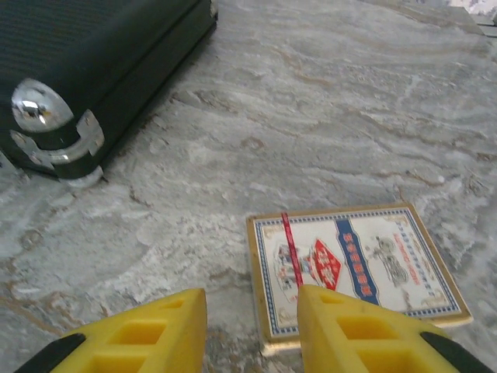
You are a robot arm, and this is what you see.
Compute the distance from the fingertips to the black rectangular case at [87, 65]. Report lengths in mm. 132 mm.
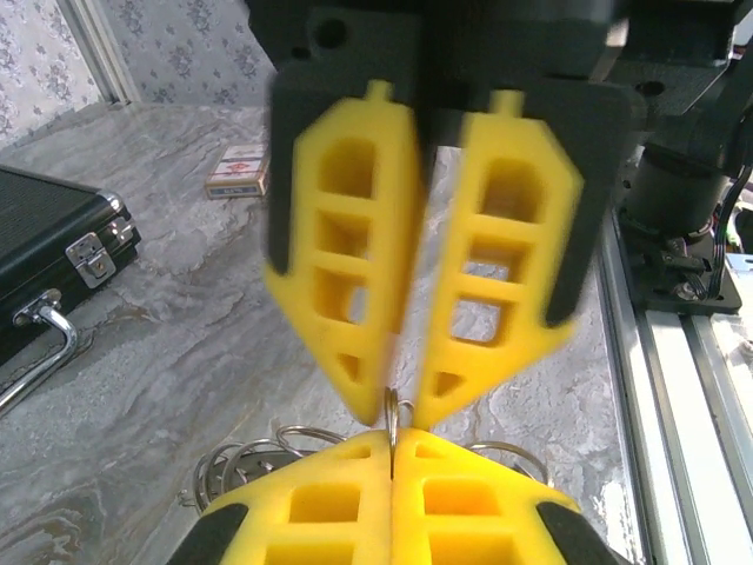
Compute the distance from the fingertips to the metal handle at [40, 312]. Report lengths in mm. 339 mm.
